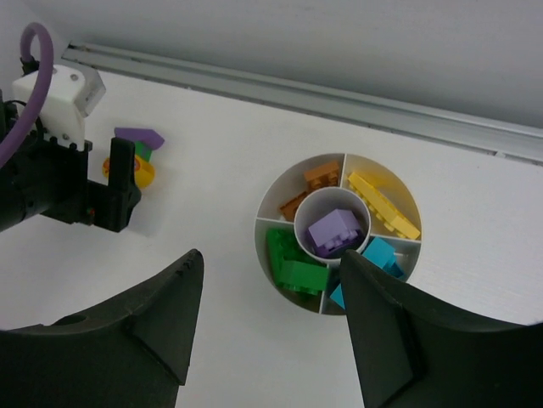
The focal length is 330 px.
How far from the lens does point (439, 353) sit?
61 mm

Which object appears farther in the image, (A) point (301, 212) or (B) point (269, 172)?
(B) point (269, 172)

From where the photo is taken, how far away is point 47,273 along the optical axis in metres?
0.464

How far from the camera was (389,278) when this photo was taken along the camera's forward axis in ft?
0.349

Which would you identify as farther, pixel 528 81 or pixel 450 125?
pixel 450 125

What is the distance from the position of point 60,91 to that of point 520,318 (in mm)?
467

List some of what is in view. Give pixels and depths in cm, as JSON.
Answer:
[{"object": "round white dish", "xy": [280, 200], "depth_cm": 33.6}, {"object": "metal rail", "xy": [297, 85], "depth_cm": 47.6}, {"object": "purple brick", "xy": [333, 229], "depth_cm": 27.9}]

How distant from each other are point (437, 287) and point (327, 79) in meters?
0.309

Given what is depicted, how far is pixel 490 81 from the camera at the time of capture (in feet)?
1.217

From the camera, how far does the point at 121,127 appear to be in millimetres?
507

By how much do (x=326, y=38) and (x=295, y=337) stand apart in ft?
1.156

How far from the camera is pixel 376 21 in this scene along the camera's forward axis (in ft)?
1.167

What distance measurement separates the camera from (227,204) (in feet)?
1.409

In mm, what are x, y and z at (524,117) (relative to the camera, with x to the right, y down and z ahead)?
(300, -107, 398)

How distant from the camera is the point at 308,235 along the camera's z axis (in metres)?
0.288

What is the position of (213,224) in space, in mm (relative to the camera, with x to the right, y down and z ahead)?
(-79, 24, 426)

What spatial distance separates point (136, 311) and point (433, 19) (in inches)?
14.85

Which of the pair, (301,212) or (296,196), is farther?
(296,196)
